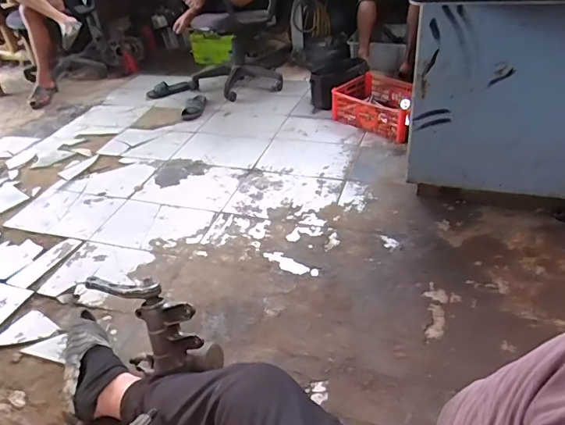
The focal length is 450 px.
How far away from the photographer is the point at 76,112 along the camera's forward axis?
2297 millimetres

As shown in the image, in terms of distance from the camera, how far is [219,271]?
4.440 feet

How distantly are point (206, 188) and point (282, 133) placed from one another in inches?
18.24

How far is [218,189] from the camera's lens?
1687 mm

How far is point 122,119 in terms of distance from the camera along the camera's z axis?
218.6 centimetres

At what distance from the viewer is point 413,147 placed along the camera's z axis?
119.9 centimetres

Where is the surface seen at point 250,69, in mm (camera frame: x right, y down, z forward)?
(-160, -721, 2277)

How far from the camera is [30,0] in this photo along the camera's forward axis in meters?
2.15

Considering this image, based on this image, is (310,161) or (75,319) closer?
(75,319)

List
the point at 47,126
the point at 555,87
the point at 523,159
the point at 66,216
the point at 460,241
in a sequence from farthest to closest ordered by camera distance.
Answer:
the point at 47,126 → the point at 66,216 → the point at 460,241 → the point at 523,159 → the point at 555,87

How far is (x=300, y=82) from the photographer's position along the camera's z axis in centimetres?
232.9

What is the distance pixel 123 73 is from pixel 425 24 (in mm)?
2072

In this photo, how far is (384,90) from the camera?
1.92 metres

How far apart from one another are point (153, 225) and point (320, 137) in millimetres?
783

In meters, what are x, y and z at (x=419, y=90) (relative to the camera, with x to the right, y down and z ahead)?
(0.342, -0.305, 1.125)

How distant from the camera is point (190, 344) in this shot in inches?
38.34

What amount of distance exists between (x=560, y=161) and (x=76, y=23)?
2177mm

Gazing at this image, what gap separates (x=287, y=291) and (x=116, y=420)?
1.724 feet

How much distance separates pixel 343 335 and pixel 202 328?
0.37 meters

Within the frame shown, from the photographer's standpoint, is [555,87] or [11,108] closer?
[555,87]

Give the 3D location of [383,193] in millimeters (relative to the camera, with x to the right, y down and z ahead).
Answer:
(344, -65, 1534)

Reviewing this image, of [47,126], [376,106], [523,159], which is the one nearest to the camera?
[523,159]
